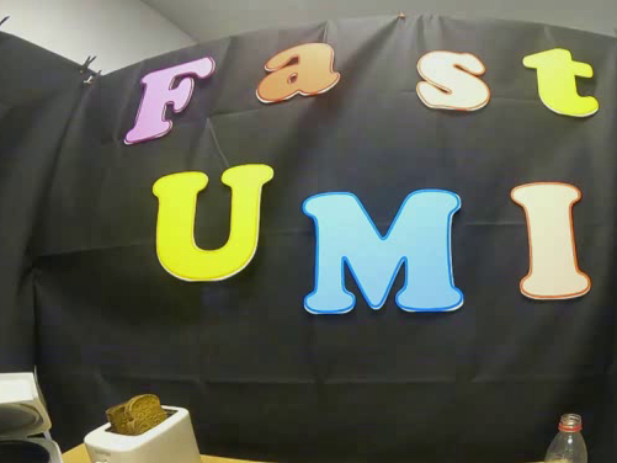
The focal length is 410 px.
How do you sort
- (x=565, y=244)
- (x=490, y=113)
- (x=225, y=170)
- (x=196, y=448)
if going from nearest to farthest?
(x=196, y=448) < (x=565, y=244) < (x=490, y=113) < (x=225, y=170)

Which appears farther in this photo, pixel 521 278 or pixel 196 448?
pixel 521 278

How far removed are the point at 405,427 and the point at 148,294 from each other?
737 mm

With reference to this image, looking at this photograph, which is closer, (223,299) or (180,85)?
(223,299)

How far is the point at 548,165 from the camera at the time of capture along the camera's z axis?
80.8 centimetres

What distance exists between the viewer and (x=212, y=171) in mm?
1022

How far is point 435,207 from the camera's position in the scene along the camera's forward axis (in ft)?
2.812

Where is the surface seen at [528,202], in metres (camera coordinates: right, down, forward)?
(0.484, -0.096, 0.796)

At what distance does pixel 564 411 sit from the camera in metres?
0.648

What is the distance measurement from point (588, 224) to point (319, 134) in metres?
0.688

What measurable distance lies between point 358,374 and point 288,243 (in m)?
0.377

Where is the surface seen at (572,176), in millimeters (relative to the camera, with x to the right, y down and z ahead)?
(599, -184, 785)

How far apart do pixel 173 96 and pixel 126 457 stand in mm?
1073

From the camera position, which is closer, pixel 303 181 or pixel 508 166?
pixel 508 166

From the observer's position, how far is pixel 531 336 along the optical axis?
2.364 ft

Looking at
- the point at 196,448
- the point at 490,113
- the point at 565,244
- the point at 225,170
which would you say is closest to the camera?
the point at 196,448

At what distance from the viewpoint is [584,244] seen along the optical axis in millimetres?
737

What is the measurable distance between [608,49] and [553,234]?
775 mm

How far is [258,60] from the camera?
3.610 feet

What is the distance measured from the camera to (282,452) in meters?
0.811

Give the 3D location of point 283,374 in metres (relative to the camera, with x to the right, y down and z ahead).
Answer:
(-0.066, 0.366, 0.856)

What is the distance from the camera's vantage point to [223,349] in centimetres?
90.4

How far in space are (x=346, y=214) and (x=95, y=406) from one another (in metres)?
0.904
